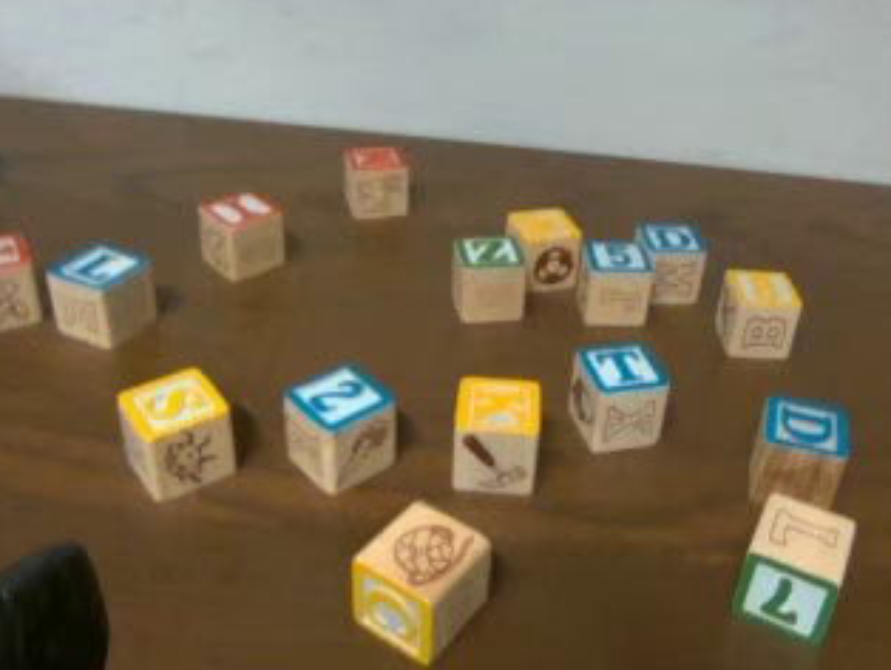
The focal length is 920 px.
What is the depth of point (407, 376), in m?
0.395
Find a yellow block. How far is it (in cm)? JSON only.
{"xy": [171, 404], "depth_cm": 31.7}
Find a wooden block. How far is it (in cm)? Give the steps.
Pixel: (424, 563)
Endpoints: (375, 633), (464, 527)
Apparent span = sqrt((464 - 375)**2 + (633 - 527)**2) = 138 px
Real span ~ 4.2 cm
Depth = focal length * real span / apparent span = 920 * 4.2 / 138 = 28.0 cm
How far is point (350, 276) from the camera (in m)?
0.458
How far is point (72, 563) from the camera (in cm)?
8.8
